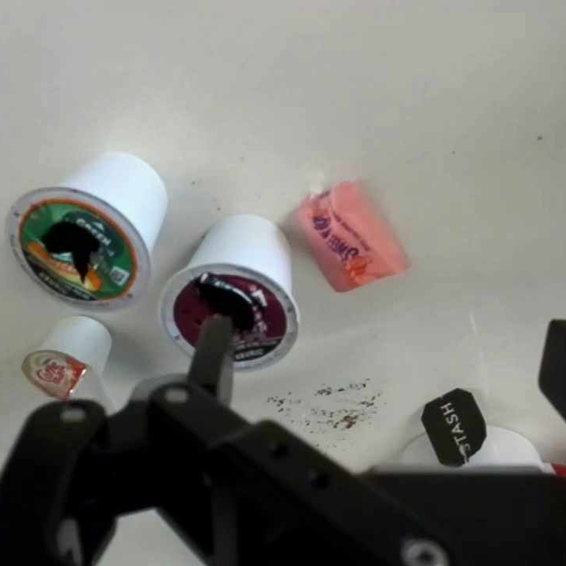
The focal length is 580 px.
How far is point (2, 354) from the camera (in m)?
0.296
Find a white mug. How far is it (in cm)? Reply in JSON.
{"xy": [509, 450], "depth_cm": 27.6}
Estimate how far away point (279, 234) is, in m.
0.229
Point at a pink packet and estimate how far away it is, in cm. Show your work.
Location: (352, 236)
Opposite edges: (313, 260), (384, 218)
Span in pixels = sqrt((384 - 313)^2 + (260 - 218)^2) = 82 px
True span ≈ 3.2 cm
Distance from the camera = focal length * true span / span in pixels = 580 * 3.2 / 82 = 22.6 cm
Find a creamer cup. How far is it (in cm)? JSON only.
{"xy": [81, 342], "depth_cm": 25.7}
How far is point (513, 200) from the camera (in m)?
0.213
